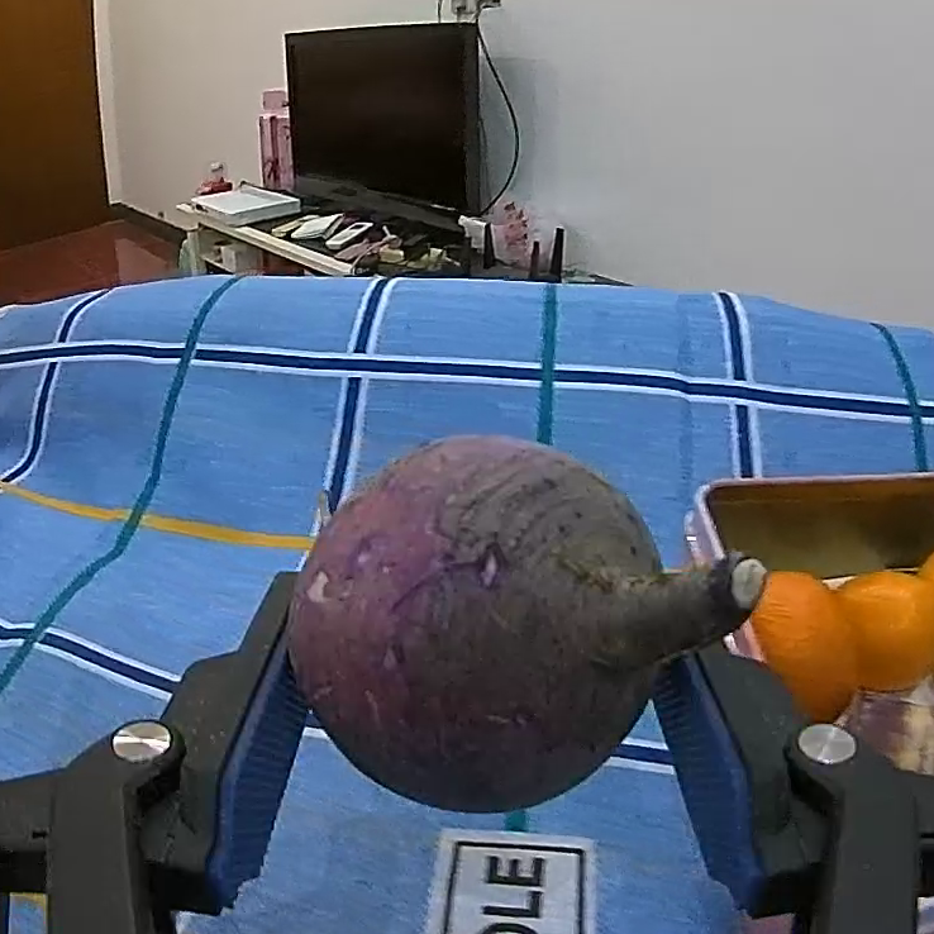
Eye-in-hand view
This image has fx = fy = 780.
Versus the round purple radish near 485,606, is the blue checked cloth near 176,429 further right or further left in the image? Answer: left
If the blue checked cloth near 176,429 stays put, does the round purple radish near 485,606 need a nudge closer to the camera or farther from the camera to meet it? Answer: farther
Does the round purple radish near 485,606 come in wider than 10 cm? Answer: no
